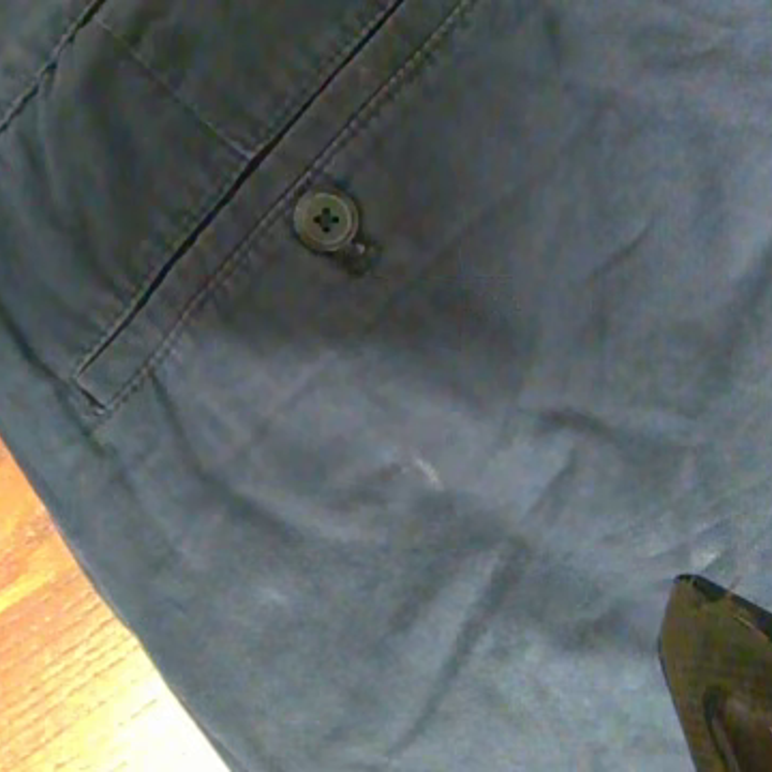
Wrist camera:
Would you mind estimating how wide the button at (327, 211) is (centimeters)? 1.5 centimeters
